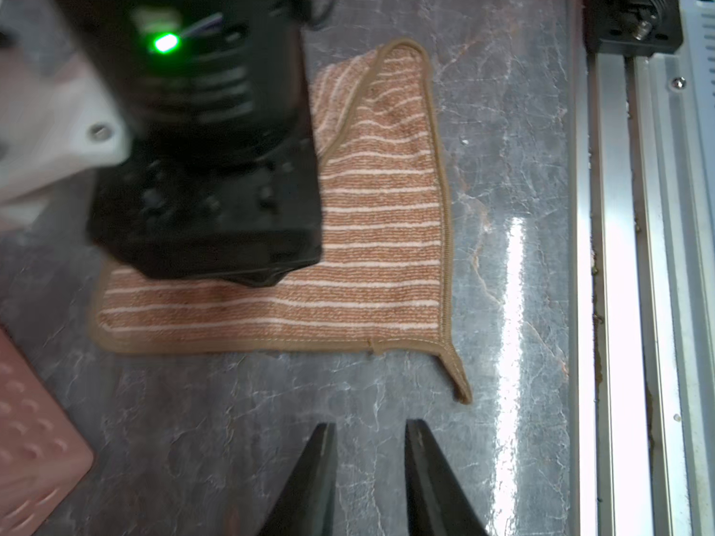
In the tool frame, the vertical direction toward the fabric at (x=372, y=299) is down.
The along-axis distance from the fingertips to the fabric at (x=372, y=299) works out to 0.116 meters.
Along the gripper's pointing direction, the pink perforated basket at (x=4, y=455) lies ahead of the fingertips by 0.032 meters.
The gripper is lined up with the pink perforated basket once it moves 0.173 meters to the left and 0.059 meters down.
